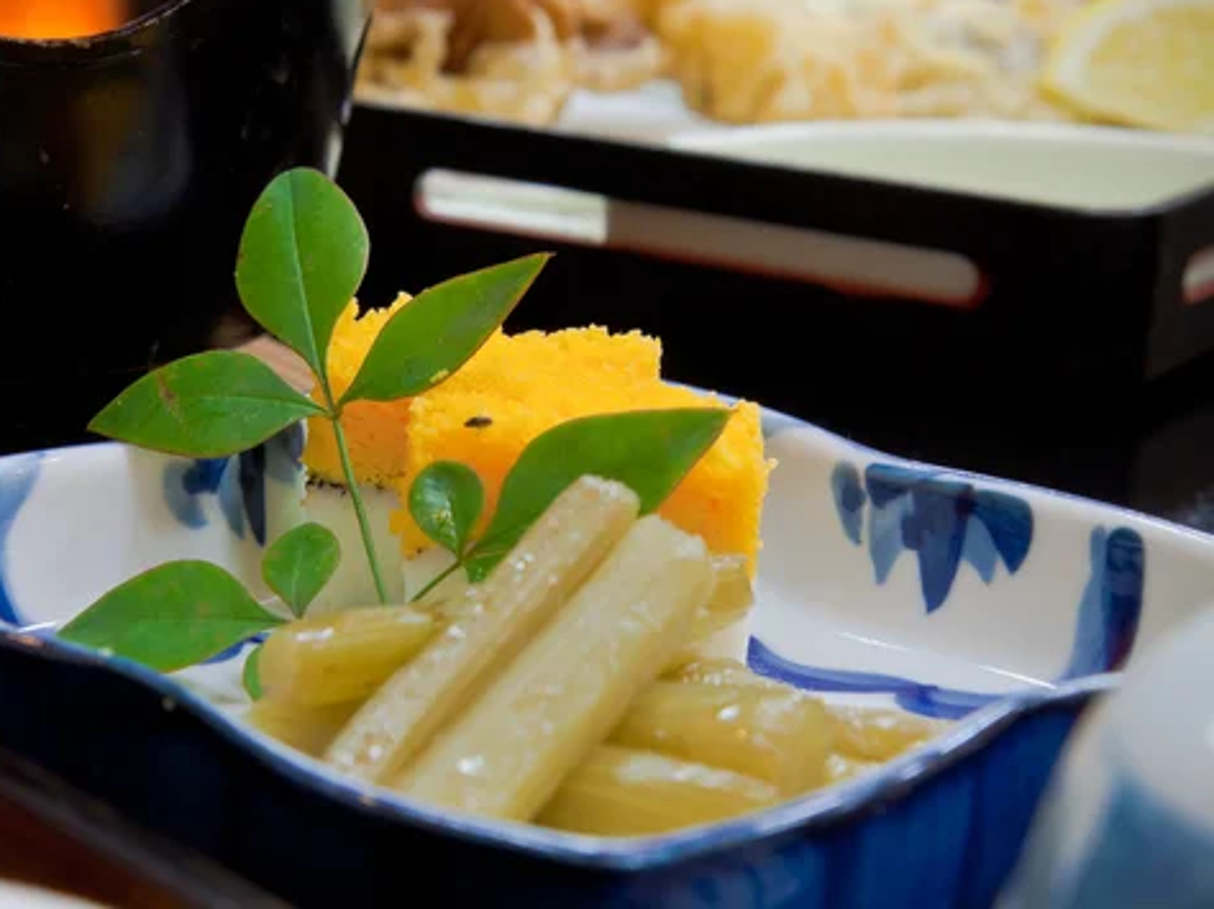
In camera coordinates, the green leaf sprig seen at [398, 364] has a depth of 32.5 cm.
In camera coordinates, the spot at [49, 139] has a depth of 37.2 cm.
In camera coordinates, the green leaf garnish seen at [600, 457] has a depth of 30.6 cm.
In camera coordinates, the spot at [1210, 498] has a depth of 42.4 cm.
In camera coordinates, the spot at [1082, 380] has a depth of 45.1 cm.
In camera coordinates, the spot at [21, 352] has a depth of 38.5 cm.
